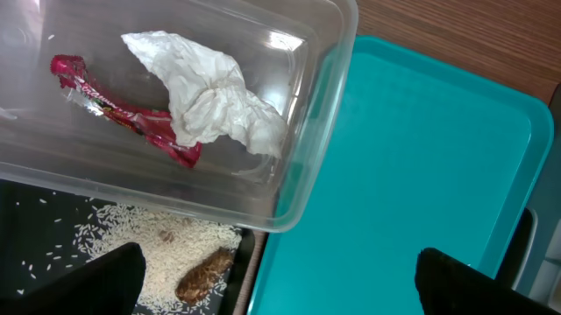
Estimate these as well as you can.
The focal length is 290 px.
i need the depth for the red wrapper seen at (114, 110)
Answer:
Roughly 23.7 cm
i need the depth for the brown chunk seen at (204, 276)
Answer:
Roughly 30.3 cm
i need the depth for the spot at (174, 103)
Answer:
Roughly 25.5 cm
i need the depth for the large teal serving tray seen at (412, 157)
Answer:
Roughly 33.9 cm
